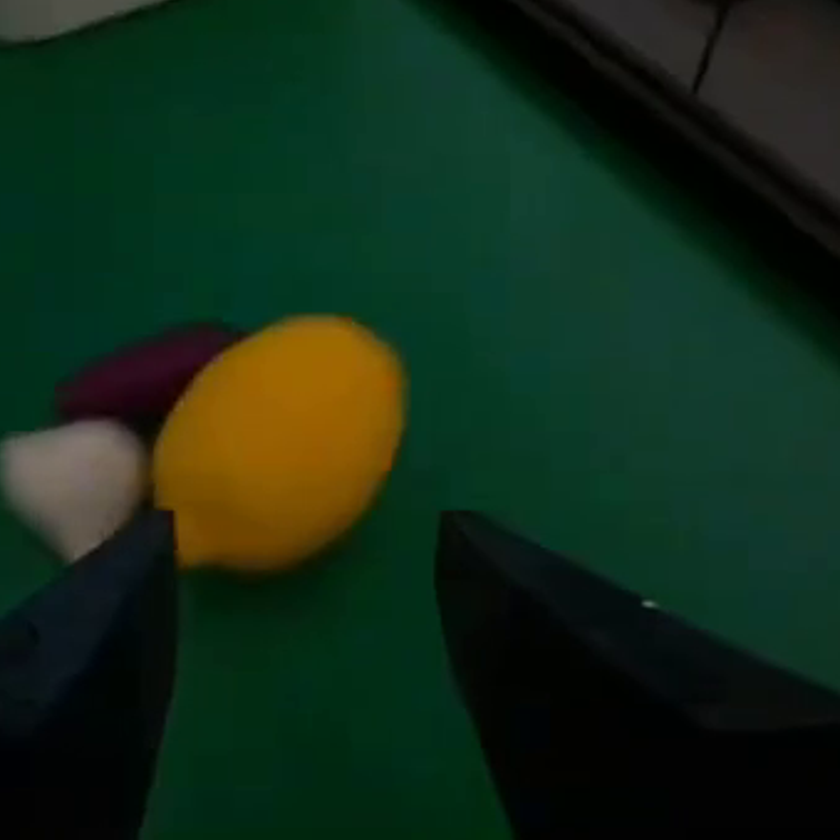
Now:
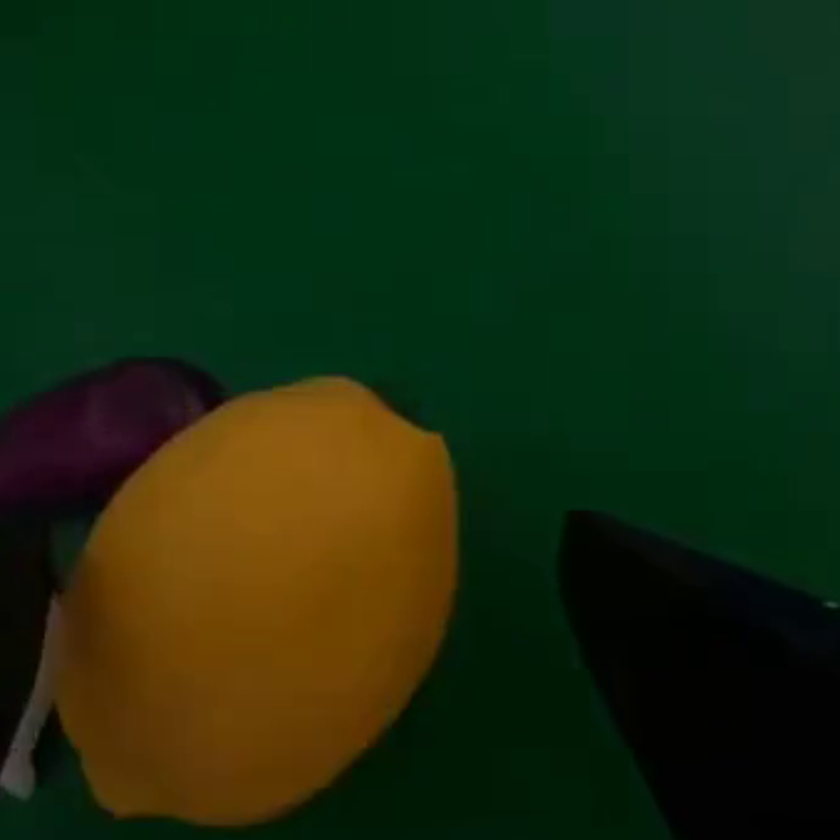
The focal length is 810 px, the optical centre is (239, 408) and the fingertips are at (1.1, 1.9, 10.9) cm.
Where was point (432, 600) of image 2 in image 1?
[384, 446]
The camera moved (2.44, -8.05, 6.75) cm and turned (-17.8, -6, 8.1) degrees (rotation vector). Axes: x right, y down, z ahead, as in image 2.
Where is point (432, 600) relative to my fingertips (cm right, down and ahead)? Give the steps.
Same point in image 1: (384, 446)
Lens distortion: small
Corrected for the turn = (384, 446) rotated by (17.8, 6, -8.1) degrees = (467, 158)
Disparity in y = 158 - 600 = -442 px
Pixels from centre = 158 - 408 = -250 px
Depth = (focal length · move down - pixels from centre · move ahead) / disparity = (810 · (-8.05) - (-250) · 6.75) / (-442) = (-6520.5 - (-1687.5)) / (-442) = -4833 / (-442) = 10.9 cm
Right of the camera = (x - centre x) · depth / focal length = (432 - 239) · 10.9 / 810 = 2.6 cm
Down from the camera = (y - centre y) · depth / focal length = (600 - 408) · 10.9 / 810 = 2.6 cm
Offset = (right, down, depth) - fingertips = (2.6, 2.6, 10.9) - (1.1, 1.9, 10.9) = (1.5, 0.7, 0.0) cm
Between the fingers? yes
